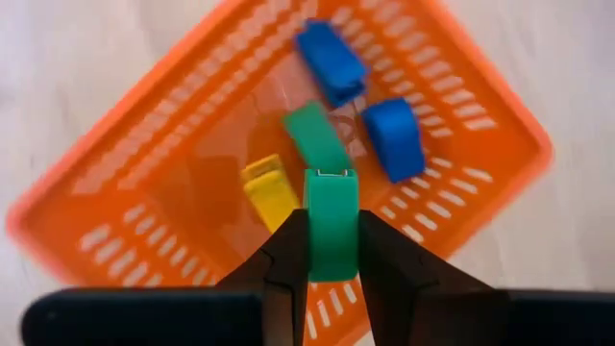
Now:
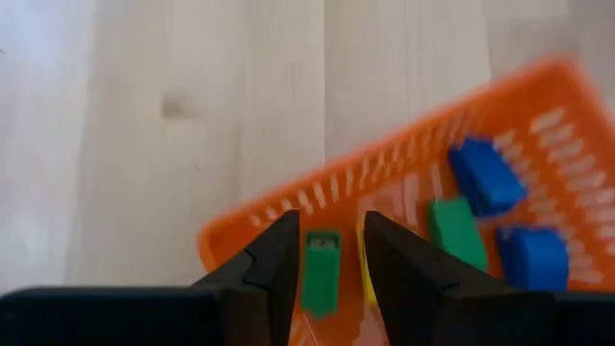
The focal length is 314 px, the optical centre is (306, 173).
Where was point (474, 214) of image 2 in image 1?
[330, 109]
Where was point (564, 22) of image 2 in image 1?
out of view
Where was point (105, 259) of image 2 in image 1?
out of view
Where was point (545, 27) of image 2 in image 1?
out of view
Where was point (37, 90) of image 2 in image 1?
out of view
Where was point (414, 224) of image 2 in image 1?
[278, 133]
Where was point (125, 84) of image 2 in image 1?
out of view
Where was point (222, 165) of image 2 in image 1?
[54, 137]
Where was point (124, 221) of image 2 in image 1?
out of view
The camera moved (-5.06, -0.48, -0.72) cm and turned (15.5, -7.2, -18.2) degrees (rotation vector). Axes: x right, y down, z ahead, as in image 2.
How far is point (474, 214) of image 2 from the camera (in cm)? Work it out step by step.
Match in image 1: (330, 109)
Lens distortion: small
With the camera's turn undone = (330, 109) rotated by (-15.5, 7.2, 18.2) degrees = (375, 210)
Parallax in x = 375 - 474 = -99 px
Pixels from centre = 375 - 306 = 69 px
Depth = (focal length × move right - pixels from centre × move ahead) / parallax = (314 × (-5.06) - 69 × (-0.72)) / (-99) = (-1588.84 - (-49.68)) / (-99) = -1539.16 / (-99) = 15.5 cm
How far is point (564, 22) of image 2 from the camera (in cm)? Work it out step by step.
Match in image 1: out of view, so can't triangulate
Estimated depth ≈ 17.9 cm
